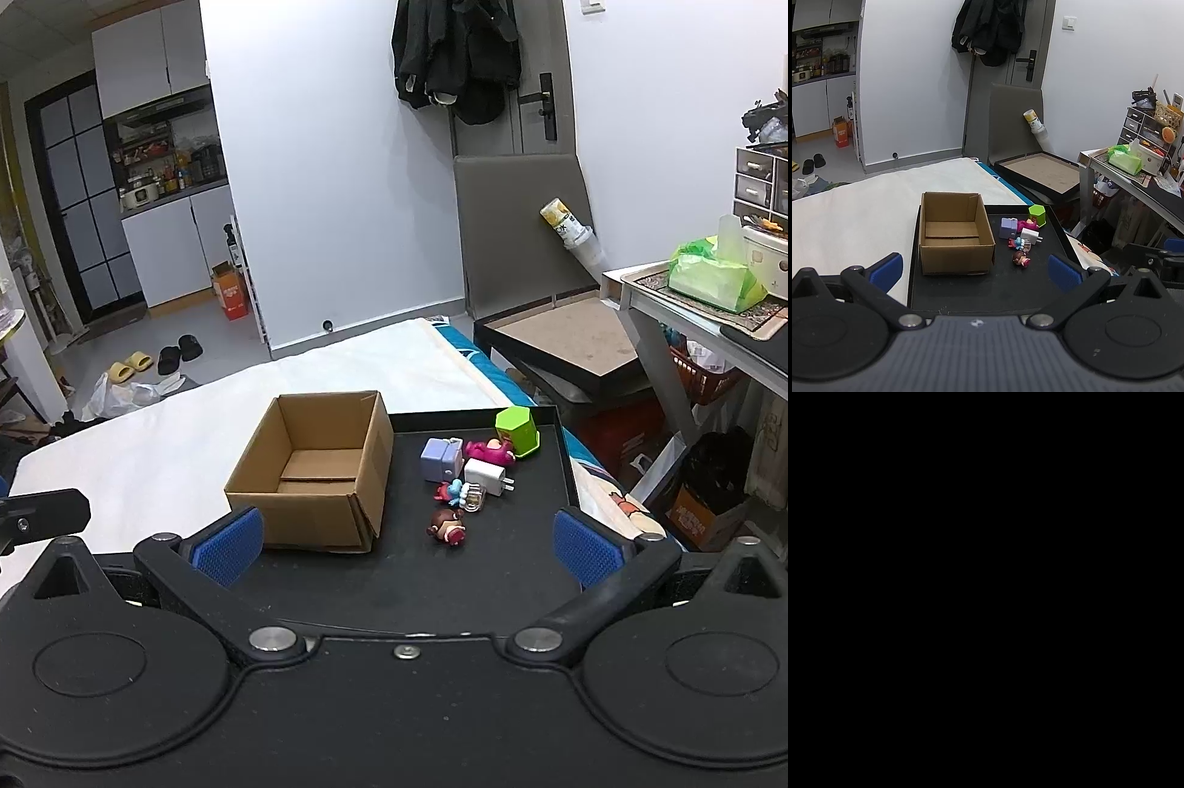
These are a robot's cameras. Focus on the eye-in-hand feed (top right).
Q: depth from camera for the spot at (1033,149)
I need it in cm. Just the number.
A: 126.2
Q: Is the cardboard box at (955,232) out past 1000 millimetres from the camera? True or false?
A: false
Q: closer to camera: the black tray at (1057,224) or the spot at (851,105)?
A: black tray at (1057,224)
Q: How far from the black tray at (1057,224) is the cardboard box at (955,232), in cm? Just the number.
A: 31.0
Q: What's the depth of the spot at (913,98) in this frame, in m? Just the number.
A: 1.586
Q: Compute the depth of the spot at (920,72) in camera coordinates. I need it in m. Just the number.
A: 1.494
